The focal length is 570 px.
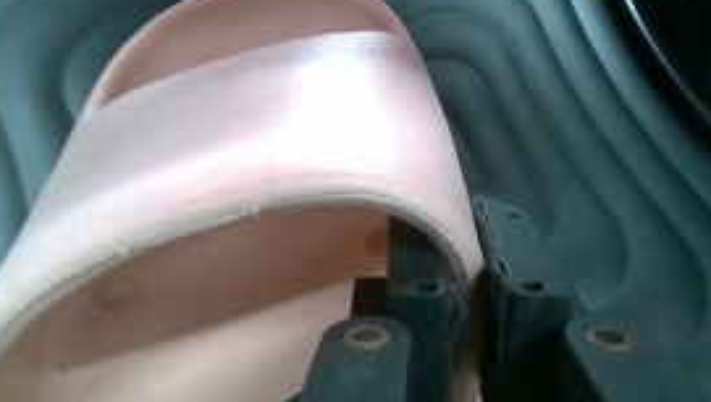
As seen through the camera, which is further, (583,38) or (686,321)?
(583,38)

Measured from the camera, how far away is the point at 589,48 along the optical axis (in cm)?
23.6

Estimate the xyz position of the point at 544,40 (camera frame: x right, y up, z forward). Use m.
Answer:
(0.080, 0.067, 0.236)

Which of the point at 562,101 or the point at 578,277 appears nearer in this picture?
the point at 578,277

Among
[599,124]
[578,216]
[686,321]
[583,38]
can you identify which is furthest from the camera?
[583,38]

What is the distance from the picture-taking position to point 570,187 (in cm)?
20.0

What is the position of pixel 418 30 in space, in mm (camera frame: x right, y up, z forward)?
(26, 69, 231)

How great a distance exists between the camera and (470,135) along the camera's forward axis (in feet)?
0.690

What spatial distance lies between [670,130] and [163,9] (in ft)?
0.643

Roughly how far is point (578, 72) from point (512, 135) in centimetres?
4.7

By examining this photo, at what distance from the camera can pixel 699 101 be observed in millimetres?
211

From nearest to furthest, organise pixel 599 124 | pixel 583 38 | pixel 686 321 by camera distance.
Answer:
pixel 686 321, pixel 599 124, pixel 583 38

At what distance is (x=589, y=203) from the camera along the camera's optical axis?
196 millimetres

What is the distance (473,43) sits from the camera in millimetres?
231

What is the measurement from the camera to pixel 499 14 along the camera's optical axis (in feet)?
0.787

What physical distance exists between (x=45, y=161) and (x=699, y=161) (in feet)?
0.734

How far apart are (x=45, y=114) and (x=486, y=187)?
5.74 inches

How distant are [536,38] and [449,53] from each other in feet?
0.134

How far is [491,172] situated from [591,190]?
1.44 inches

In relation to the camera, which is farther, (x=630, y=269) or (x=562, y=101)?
(x=562, y=101)

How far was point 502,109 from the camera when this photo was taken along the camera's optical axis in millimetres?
217

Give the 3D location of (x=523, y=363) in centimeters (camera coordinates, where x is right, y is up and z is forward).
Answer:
(2.4, -2.3, 7.8)

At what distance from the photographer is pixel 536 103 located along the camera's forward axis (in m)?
0.220
